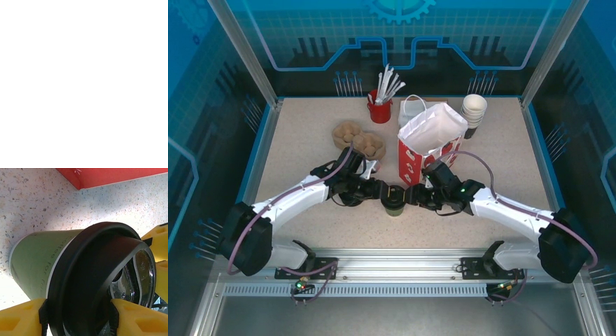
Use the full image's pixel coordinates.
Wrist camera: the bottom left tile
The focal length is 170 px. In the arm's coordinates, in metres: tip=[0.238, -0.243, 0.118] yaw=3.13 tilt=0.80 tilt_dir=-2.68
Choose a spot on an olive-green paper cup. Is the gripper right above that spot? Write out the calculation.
Olive-green paper cup: pixel (36, 262)
Spot straight below the gripper: (77, 306)
Gap right in the image ≈ -0.004 m
Gap up in the image ≈ 0.018 m
Image right, in the arm's axes = (cos(yaw), sin(yaw)) = (cos(3.13), sin(3.13)) = (-1.000, 0.012)
Image up, in the arm's axes = (-sin(yaw), cos(yaw)) = (-0.012, -1.000)
Move = gap right · image right + gap up · image up = -0.004 · (-1.000, 0.012) + 0.018 · (-0.012, -1.000) = (0.004, -0.018) m
Target = tip + move = (0.238, -0.243) + (0.004, -0.018) = (0.242, -0.261) m
Length of the move = √(0.004² + (-0.018)²) = 0.018 m
Lined up (within 0.02 m)? 0.018 < 0.02, so yes
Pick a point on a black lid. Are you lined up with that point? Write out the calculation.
Black lid: pixel (93, 280)
Spot straight below the gripper: (77, 306)
Gap right in the image ≈ -0.002 m
Gap up in the image ≈ 0.019 m
Image right, in the arm's axes = (cos(yaw), sin(yaw)) = (cos(3.13), sin(3.13)) = (-1.000, 0.012)
Image up, in the arm's axes = (-sin(yaw), cos(yaw)) = (-0.012, -1.000)
Move = gap right · image right + gap up · image up = -0.002 · (-1.000, 0.012) + 0.019 · (-0.012, -1.000) = (0.002, -0.019) m
Target = tip + move = (0.238, -0.243) + (0.002, -0.019) = (0.240, -0.262) m
Length of the move = √(0.002² + (-0.019)²) = 0.019 m
Lined up (within 0.02 m)? 0.019 < 0.02, so yes
